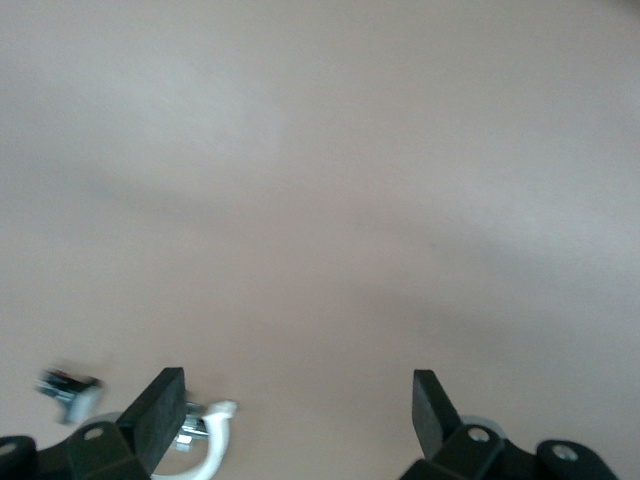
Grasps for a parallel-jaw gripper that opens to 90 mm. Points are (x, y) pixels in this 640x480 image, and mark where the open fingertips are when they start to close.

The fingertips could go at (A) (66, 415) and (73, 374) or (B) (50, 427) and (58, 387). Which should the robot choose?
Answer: A

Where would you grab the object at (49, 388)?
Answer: [[74, 368], [77, 425]]

